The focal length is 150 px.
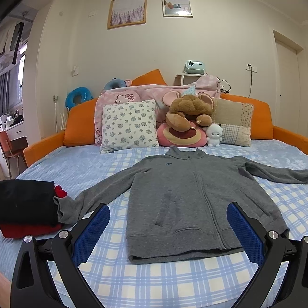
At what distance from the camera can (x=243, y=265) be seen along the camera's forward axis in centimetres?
18.5

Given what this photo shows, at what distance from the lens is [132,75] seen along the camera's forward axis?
1315 mm

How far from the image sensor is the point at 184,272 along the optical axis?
20.4 cm

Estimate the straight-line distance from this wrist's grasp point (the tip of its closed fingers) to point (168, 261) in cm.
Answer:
20.0

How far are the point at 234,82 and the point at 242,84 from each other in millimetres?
108

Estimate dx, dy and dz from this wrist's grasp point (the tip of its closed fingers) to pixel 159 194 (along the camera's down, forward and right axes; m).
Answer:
(0.083, 0.309, 0.004)

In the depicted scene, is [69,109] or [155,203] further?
[69,109]

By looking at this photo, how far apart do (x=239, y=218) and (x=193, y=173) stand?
46.6cm

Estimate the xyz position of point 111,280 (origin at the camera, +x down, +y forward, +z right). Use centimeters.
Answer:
(24.3, 19.5, -9.2)

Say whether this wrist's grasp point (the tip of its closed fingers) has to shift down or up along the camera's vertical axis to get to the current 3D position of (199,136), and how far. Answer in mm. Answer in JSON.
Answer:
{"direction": "up", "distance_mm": 163}

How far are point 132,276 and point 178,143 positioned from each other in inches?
32.22

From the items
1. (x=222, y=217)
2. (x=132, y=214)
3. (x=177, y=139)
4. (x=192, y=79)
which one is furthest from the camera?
(x=192, y=79)

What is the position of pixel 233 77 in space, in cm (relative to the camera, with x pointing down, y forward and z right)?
(-84.0, 123.7, 82.5)

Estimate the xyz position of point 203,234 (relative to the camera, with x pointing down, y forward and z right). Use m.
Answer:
(0.175, 0.271, 0.106)

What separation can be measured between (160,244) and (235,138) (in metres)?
0.961

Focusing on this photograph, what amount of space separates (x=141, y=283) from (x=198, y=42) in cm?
178.9

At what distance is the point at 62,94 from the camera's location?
1.345 m

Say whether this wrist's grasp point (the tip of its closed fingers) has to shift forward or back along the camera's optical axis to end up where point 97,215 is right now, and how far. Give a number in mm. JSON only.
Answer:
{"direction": "back", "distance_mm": 36}

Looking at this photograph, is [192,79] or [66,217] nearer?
[66,217]

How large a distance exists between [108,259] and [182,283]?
0.552 ft

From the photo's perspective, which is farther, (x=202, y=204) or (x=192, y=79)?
(x=192, y=79)

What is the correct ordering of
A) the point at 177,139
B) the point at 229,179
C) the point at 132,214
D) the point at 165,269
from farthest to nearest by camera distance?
the point at 177,139 → the point at 229,179 → the point at 132,214 → the point at 165,269

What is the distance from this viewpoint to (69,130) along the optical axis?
1141 millimetres

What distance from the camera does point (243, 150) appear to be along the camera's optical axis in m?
0.837

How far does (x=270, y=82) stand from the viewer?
3.889ft

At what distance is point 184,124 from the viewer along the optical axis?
90.5 cm

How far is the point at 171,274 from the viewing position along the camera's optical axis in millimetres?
205
